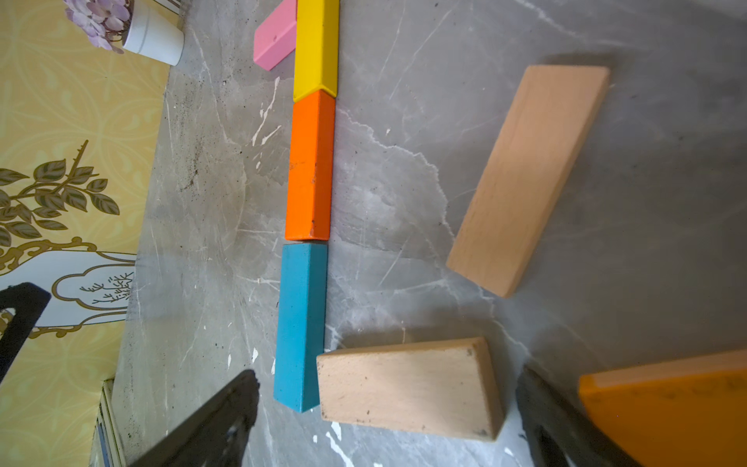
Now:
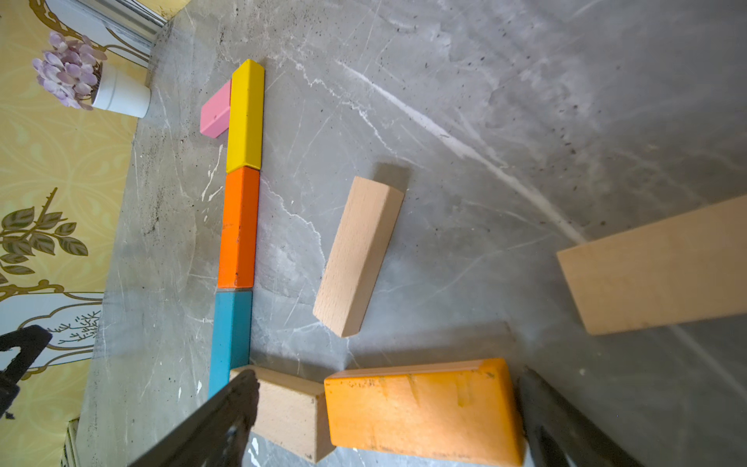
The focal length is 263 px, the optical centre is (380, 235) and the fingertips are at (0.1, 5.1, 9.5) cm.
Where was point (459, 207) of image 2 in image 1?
[737, 97]
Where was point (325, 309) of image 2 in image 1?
[473, 259]
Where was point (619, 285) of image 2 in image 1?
out of view
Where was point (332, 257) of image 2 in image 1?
[483, 187]
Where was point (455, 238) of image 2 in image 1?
[727, 149]
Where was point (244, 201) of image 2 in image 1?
[320, 133]
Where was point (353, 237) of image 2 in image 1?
[529, 154]
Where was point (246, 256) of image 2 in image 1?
[323, 201]
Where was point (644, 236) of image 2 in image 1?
out of view
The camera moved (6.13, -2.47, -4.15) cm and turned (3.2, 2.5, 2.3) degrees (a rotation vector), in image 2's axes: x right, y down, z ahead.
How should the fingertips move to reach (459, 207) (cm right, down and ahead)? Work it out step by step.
In image 1: (737, 97)
Lens distortion: small
With the camera's turn undone = (737, 97) rotated by (-3.2, -2.5, -2.3) degrees = (692, 109)
Disparity in x = 692 - 459 = 233 px
Pixels from centre = 692 - 380 = 312 px
Depth = (focal length * move right - pixels from centre * move ahead) / disparity = (263 * 6.13 - 312 * (-4.15)) / 233 = (1612.19 - (-1294.8)) / 233 = 2906.99 / 233 = 12.5 cm
Right of the camera = (x - centre x) * depth / focal length = (459 - 380) * 12.5 / 263 = 3.8 cm
Down from the camera = (y - centre y) * depth / focal length = (207 - 235) * 12.5 / 263 = -1.3 cm
Offset = (right, down, depth) - fingertips = (3.8, -1.3, 12.5) - (0.1, 5.1, 9.5) = (3.7, -6.4, 3.0) cm
Between the fingers? no
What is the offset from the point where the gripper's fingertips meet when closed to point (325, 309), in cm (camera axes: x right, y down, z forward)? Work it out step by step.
In image 1: (473, 259)
Lens distortion: small
With the camera's turn undone = (473, 259) rotated by (-3.2, -2.5, -2.3) degrees = (462, 270)
Disparity in x = 462 - 325 = 137 px
Pixels from centre = 462 - 380 = 82 px
Depth = (focal length * move right - pixels from centre * move ahead) / disparity = (263 * 6.13 - 82 * (-4.15)) / 137 = (1612.19 - (-340.3)) / 137 = 1952.49 / 137 = 14.3 cm
Right of the camera: about -3.0 cm
Down from the camera: about 3.7 cm
Offset = (right, down, depth) - fingertips = (-3.0, 3.7, 14.3) - (0.1, 5.1, 9.5) = (-3.1, -1.4, 4.8) cm
Between the fingers? no
